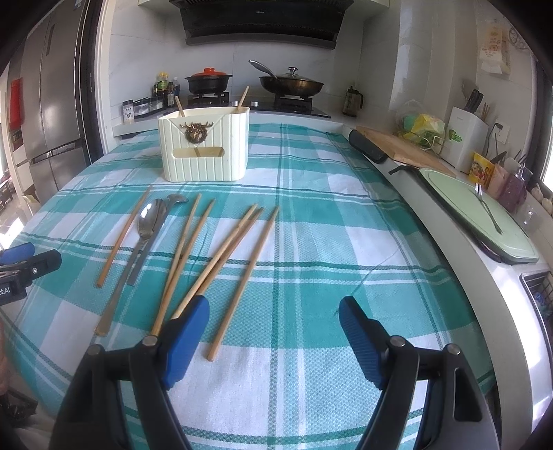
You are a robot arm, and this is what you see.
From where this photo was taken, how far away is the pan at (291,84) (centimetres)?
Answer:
Estimated at 75.5 cm.
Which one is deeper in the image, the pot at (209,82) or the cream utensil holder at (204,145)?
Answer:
Looks like the pot.
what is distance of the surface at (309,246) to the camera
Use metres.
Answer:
Approximately 0.255 m.
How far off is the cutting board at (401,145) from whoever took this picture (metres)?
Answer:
Somewhere near 0.483 m.
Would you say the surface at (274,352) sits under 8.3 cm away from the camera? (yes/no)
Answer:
no
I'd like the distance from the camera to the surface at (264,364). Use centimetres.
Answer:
About 14.6 cm from the camera.
